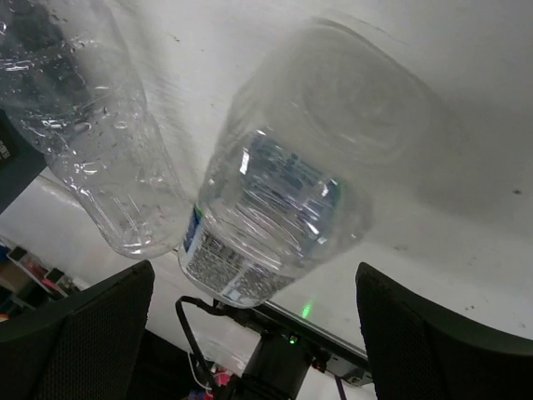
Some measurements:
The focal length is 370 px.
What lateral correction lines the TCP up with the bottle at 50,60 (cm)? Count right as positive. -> -8.9
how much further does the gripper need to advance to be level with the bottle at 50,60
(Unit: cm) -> 7.3
